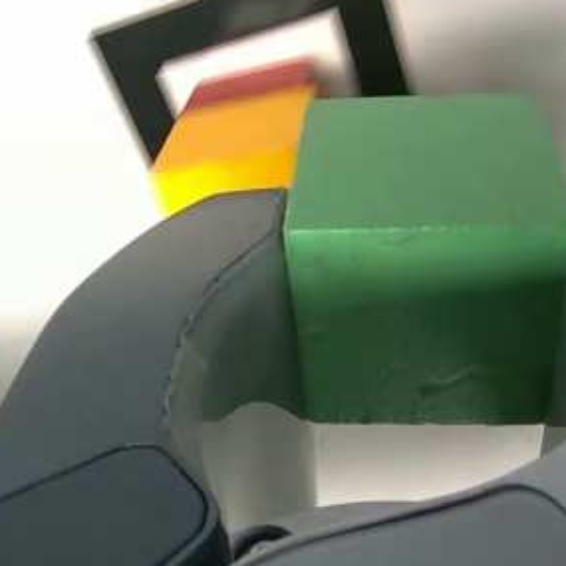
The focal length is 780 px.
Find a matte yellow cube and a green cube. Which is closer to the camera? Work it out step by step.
Matte yellow cube: at (229, 147), depth ≈ 19.7 cm
Green cube: at (431, 223), depth ≈ 9.8 cm
Compare the depths: 9.8 < 19.7
Answer: green cube
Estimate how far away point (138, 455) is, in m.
0.075
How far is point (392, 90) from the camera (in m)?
0.259
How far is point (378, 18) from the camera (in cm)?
24.7
